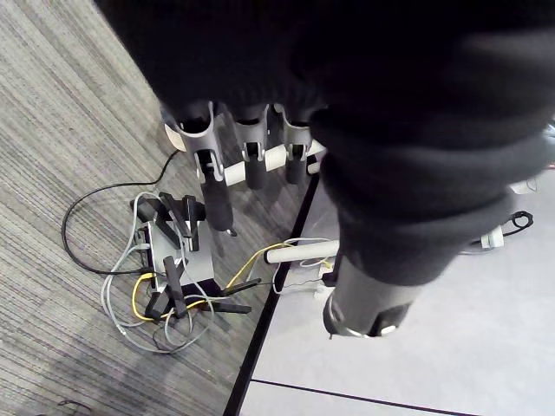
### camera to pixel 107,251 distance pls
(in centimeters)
57.7 centimeters

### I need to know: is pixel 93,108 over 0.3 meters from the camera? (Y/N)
Y

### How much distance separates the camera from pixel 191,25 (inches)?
1.9 inches

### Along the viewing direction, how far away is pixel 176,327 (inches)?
26.2 inches

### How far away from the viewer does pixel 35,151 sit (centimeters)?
52.4 centimeters

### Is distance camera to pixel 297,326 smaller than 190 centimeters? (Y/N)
Y

